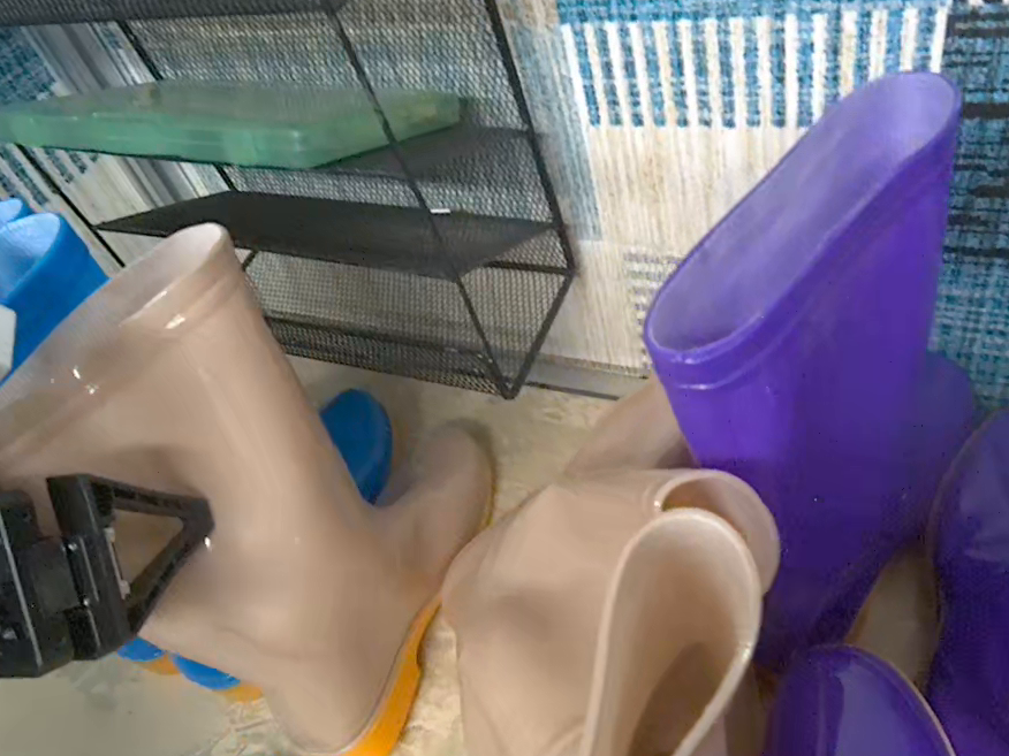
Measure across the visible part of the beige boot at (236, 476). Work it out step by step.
Actual size ≈ 25.2 cm
Endpoints: (58, 329), (423, 631)
Apparent size = √((423 - 58)² + (631 - 329)²) = 474 px
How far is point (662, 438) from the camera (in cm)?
31.3
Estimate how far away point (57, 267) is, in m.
0.346
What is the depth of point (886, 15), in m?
0.396
